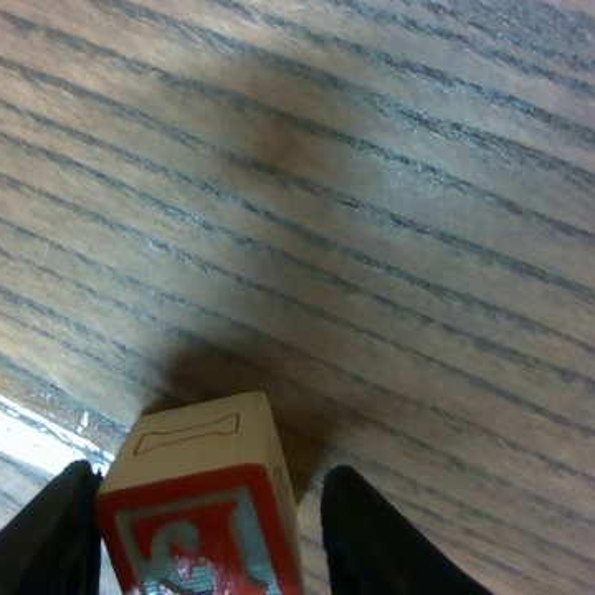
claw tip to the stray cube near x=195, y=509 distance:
0.016 m.
